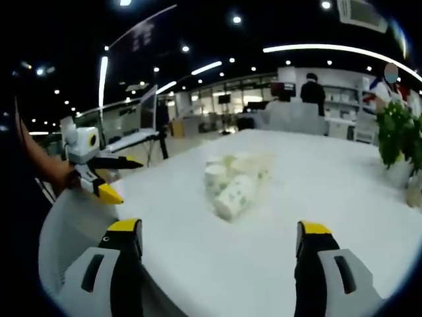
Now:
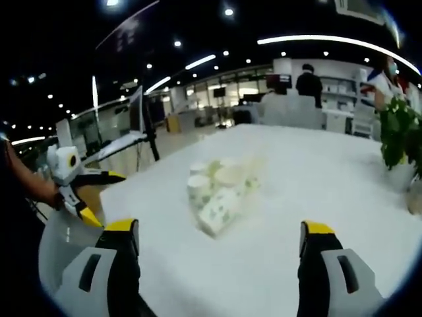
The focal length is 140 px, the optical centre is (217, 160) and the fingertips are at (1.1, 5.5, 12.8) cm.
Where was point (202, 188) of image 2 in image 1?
[220, 176]
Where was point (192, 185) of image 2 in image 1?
[211, 172]
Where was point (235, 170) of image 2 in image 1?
[248, 161]
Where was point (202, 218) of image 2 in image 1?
[221, 201]
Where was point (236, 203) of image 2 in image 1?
[251, 190]
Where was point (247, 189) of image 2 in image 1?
[259, 181]
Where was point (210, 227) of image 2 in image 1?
[229, 209]
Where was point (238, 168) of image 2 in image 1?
[251, 160]
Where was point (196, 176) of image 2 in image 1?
[213, 165]
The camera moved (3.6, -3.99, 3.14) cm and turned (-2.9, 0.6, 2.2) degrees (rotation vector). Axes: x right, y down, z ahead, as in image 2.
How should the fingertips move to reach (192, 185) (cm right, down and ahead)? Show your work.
Match in image 1: (211, 172)
Lens distortion: small
Corrected for the turn = (211, 172) rotated by (2.9, -0.6, -2.2) degrees = (210, 165)
Shift in y = 165 - 185 = -20 px
Pixels from centre = 165 - 160 = 5 px
Depth = (focal length × move down - pixels from centre × move ahead) / shift = (140 × (-3.99) - 5 × 3.14) / (-20) = (-558.6 - 15.7) / (-20) = -574.3 / (-20) = 28.7 cm
Right of the camera ≈ -5.3 cm
Down from the camera ≈ 5.4 cm
Offset = (right, down, depth) - fingertips = (-5.3, 5.4, 28.7) - (1.1, 5.5, 12.8) = (-6.4, -0.1, 15.9) cm
If I closed now, would that point be between the fingertips? no
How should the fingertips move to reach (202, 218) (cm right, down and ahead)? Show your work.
Match in image 1: (221, 201)
Lens distortion: too large to triangulate
Depth ≈ 24.1 cm
Right of the camera ≈ -2.8 cm
Down from the camera ≈ 10.7 cm
Offset = (right, down, depth) - fingertips = (-2.8, 10.7, 24.1) - (1.1, 5.5, 12.8) = (-3.9, 5.2, 11.3) cm
If I closed now, would that point be between the fingertips? no
